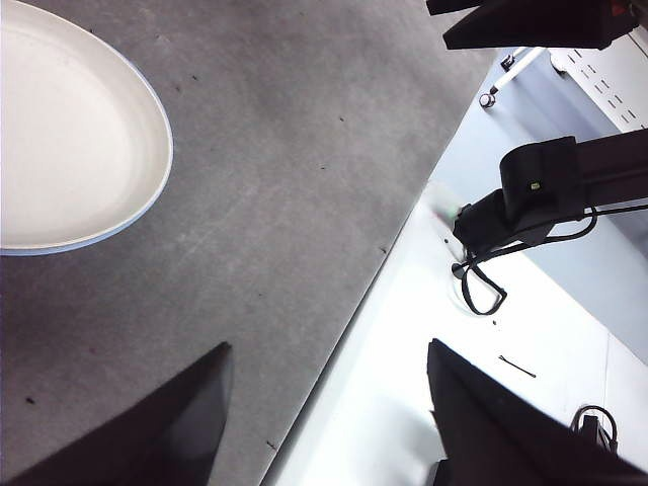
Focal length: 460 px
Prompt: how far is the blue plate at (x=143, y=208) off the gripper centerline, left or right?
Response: 125mm left

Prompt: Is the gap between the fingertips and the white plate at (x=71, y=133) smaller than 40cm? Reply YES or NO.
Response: YES

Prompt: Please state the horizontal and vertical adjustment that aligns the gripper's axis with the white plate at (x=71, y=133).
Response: 192mm left / 28mm up

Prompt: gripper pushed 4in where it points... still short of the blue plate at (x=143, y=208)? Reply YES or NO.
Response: YES

